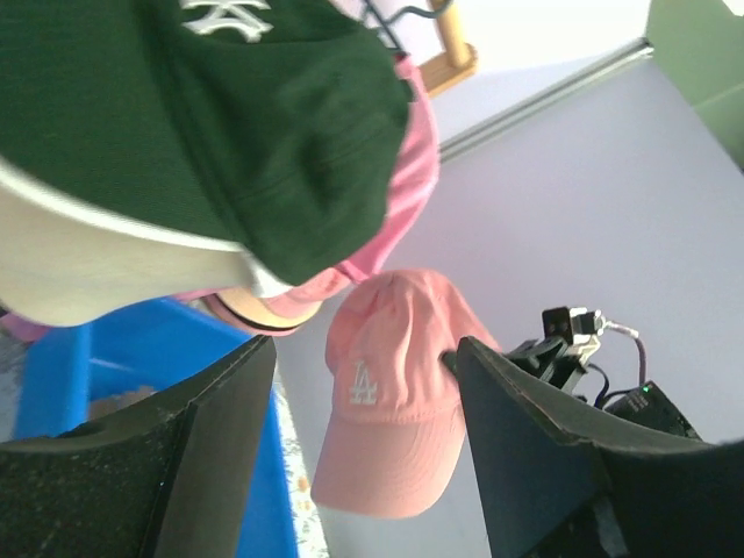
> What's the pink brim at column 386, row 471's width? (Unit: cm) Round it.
approx. 7 cm
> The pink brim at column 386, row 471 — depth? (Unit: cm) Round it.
approx. 38 cm
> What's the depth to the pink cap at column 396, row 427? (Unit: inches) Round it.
approx. 15 in
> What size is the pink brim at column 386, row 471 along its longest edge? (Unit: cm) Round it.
approx. 13 cm
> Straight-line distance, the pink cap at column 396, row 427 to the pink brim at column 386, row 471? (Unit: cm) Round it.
approx. 4 cm
